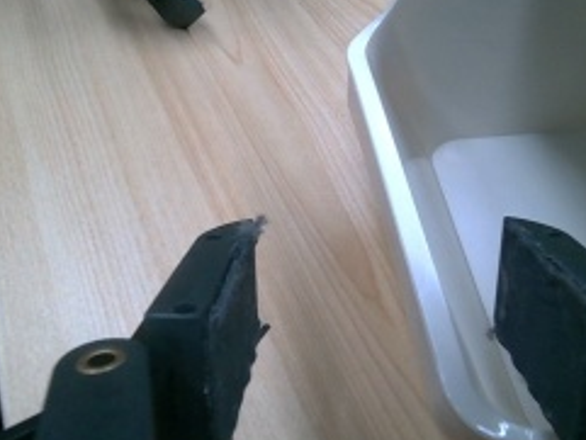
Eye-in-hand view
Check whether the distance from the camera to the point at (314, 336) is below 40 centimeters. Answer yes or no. Yes.
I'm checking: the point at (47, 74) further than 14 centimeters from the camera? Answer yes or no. Yes.
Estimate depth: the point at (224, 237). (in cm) 9.7 centimeters.
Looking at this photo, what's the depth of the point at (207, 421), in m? 0.073 meters.
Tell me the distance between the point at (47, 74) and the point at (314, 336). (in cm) 18.4 centimeters.
